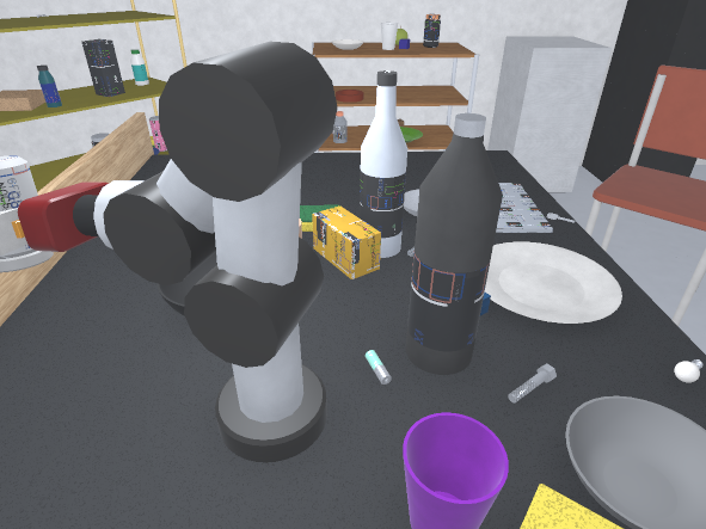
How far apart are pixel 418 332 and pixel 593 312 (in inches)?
11.30

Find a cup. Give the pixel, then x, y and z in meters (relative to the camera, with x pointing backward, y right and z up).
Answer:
(452, 472), at (-0.450, 0.094, -0.197)

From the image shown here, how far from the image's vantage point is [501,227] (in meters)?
0.915

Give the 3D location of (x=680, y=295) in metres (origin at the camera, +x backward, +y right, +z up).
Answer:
(-1.991, 1.375, -0.130)

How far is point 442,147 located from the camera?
194.5 centimetres

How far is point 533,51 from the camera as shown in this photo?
2434 millimetres

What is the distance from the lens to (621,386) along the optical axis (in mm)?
585

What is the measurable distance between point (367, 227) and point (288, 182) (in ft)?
1.397

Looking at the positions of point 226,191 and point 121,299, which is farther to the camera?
point 121,299

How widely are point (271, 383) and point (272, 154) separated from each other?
24.8 centimetres

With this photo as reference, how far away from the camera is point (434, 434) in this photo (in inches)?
16.94

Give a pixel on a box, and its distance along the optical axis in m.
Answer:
(347, 241), 0.751 m

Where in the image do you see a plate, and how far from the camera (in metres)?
(551,283), 0.765 metres

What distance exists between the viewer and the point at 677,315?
1.730 meters

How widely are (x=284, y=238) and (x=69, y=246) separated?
0.791ft

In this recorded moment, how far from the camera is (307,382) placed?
21.30 inches

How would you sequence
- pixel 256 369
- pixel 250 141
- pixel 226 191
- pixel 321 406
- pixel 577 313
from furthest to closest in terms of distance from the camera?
pixel 577 313, pixel 321 406, pixel 256 369, pixel 226 191, pixel 250 141

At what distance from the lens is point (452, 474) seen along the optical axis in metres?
0.451

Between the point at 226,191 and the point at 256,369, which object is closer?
the point at 226,191

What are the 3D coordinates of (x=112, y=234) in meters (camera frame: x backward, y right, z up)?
(-0.434, -0.219, 0.027)

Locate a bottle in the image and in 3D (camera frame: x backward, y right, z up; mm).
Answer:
[384, 168], at (-748, 49, 151)
